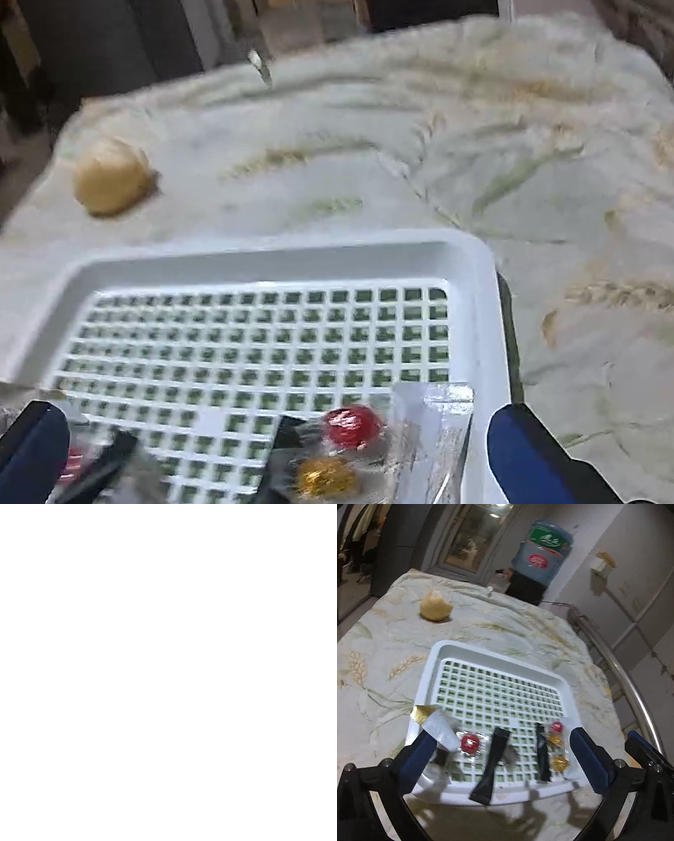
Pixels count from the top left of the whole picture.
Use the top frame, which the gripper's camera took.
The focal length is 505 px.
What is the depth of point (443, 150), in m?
0.440
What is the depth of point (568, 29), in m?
0.476
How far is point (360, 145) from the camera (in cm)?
46.9
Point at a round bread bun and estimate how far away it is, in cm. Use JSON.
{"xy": [112, 178], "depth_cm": 48.1}
